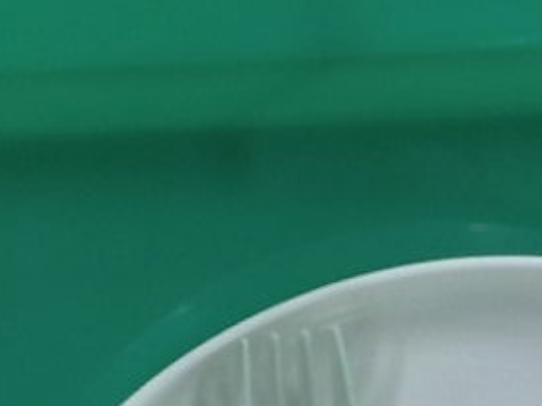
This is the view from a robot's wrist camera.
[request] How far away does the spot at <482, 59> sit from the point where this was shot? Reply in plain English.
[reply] I'd say 13.9 cm.
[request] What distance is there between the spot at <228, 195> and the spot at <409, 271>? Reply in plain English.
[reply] Straight line: 3.6 cm.
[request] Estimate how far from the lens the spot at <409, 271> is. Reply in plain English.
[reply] 15.9 cm.
